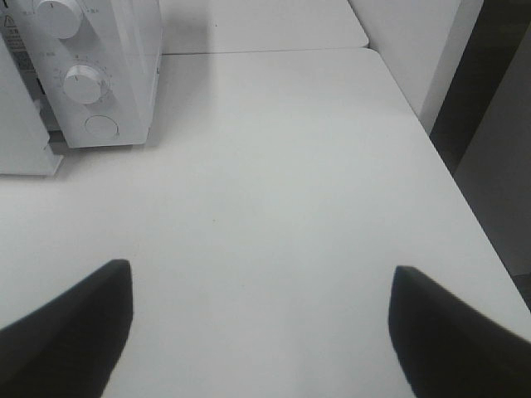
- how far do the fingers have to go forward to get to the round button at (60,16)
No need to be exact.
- 30 cm
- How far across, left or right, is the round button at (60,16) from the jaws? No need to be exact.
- 18 cm to the left
